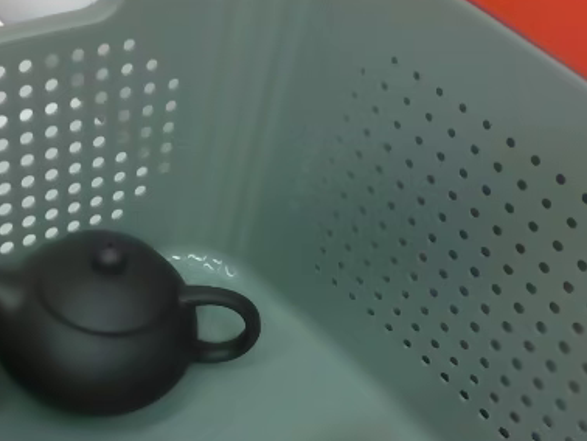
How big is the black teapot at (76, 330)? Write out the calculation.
True size: about 8.7 cm
Opposite edges: (1, 356), (209, 287)
Size in the image = sqrt((209 - 1)^2 + (356 - 287)^2) = 219 px
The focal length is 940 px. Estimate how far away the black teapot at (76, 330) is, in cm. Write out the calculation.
Depth = focal length * true size / size in the image = 940 * 8.7 / 219 = 37.3 cm
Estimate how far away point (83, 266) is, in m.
0.360
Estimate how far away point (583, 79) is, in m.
0.275
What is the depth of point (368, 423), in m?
0.396
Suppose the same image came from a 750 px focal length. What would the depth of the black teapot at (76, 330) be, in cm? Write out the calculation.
Depth = focal length * true size / size in the image = 750 * 8.7 / 219 = 29.8 cm
